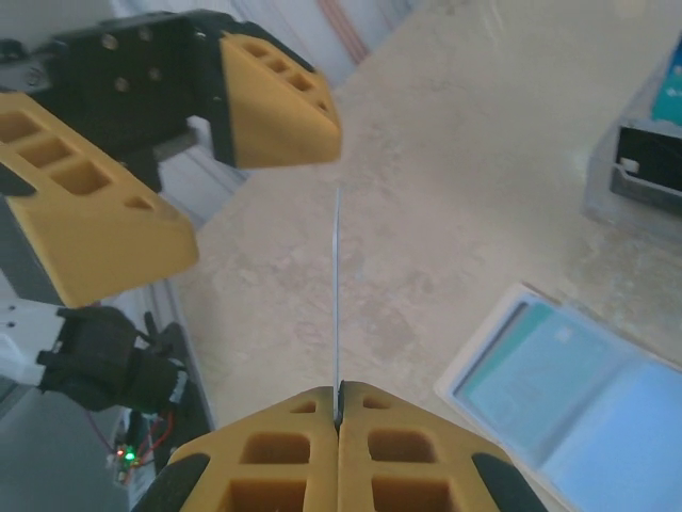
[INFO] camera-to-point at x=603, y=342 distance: 27.1 centimeters.
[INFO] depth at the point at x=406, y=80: 57.2 centimeters.
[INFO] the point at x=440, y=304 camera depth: 35.7 centimeters.
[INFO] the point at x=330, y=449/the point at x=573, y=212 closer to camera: The point at x=330, y=449.
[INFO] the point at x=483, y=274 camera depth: 34.9 centimeters.
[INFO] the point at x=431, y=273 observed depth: 38.0 centimeters.
